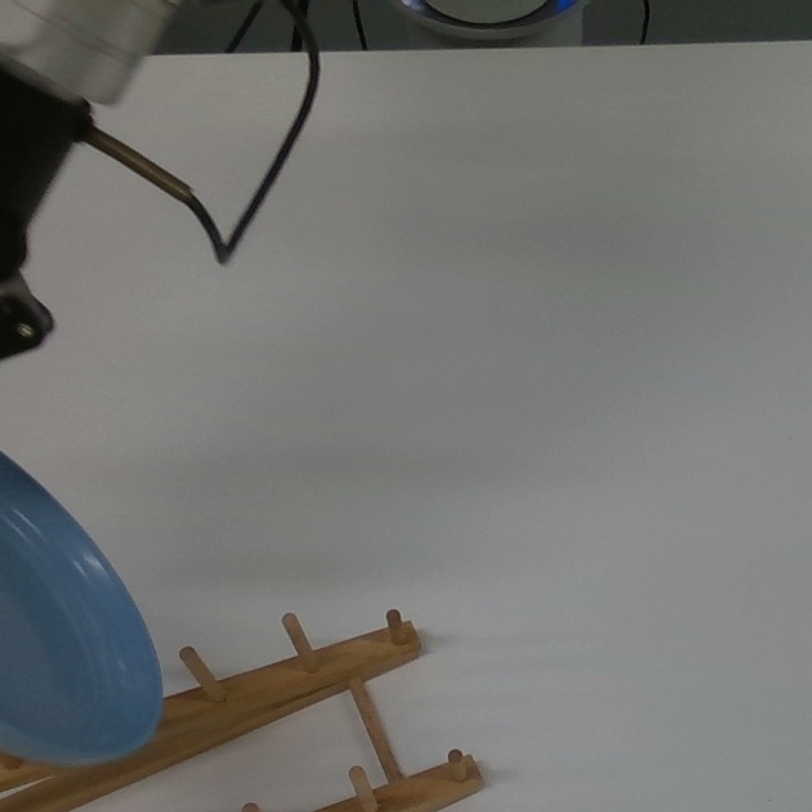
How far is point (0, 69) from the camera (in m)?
0.540
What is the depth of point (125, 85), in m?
0.534
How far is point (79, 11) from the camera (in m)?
0.496
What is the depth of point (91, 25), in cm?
50.2
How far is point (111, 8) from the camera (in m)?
0.502
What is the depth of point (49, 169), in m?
0.536
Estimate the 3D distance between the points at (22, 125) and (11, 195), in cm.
2.9
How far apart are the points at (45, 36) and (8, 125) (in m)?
0.037
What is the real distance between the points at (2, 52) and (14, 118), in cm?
2.3
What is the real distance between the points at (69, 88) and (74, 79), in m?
0.018
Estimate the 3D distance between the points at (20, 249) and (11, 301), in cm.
2.3
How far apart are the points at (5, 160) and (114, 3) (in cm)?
7.2
